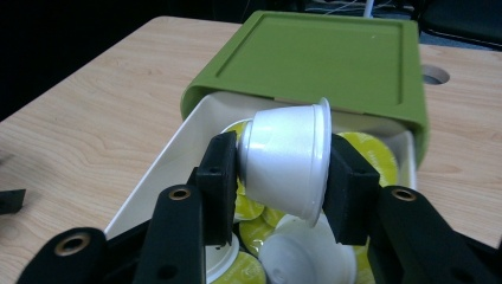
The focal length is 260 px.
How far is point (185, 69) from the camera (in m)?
0.423
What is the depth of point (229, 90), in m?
0.164
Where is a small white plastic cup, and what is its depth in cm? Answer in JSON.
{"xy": [284, 143], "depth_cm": 8.7}
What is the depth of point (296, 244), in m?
0.129
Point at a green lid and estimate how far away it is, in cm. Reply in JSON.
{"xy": [300, 57], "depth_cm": 18.7}
